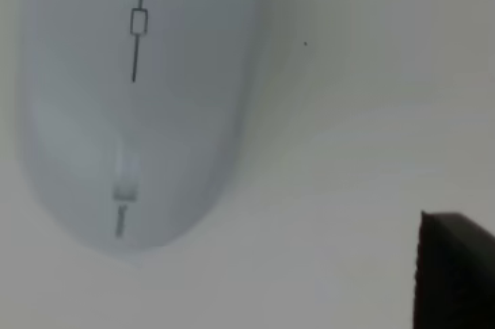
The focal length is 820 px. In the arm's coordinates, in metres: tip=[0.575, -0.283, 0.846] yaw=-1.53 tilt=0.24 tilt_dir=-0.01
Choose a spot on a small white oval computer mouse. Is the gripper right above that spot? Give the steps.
Small white oval computer mouse: pixel (139, 52)
Spot straight below the gripper: (135, 102)
Error right in the image ~ 0.002 m
Error up in the image ~ 0.014 m
Image right, in the arm's axes = (cos(yaw), sin(yaw)) = (cos(-1.53), sin(-1.53)) = (0.041, -0.999)
Image up, in the arm's axes = (-sin(yaw), cos(yaw)) = (0.999, 0.041)
Move = error right * image right + error up * image up = 0.002 * (0.041, -0.999) + 0.014 * (0.999, 0.041) = (0.014, -0.001) m
New position = tip + move = (0.575, -0.283) + (0.014, -0.001) = (0.589, -0.284) m
Length of the move = sqrt(0.014**2 + (-0.001)**2) = 0.014 m
Lined up (within 0.02 m)? 0.014 < 0.02, so yes
